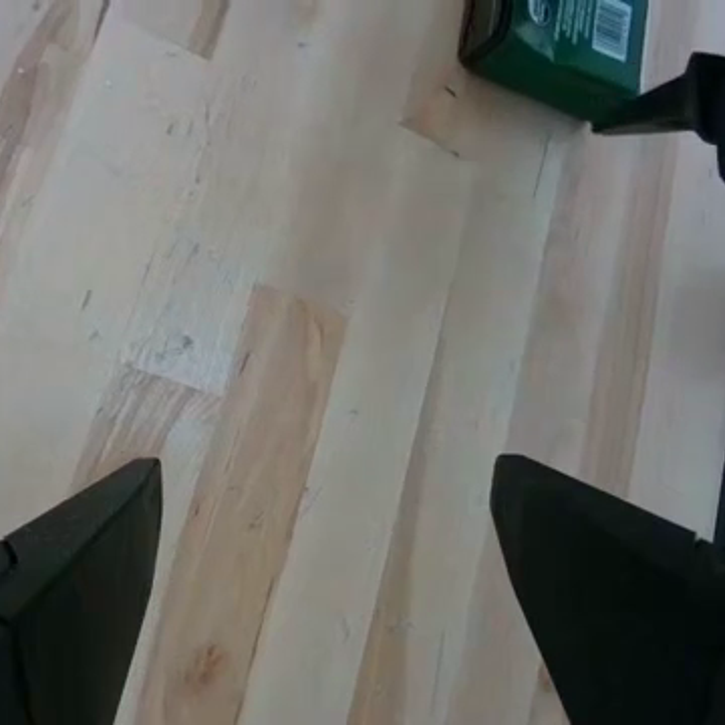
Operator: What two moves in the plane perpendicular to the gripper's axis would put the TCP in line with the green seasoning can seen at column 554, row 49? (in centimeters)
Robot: right: 11.5 centimeters; up: 9.1 centimeters
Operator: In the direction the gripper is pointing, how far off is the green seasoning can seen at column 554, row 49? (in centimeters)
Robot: 22.4 centimeters
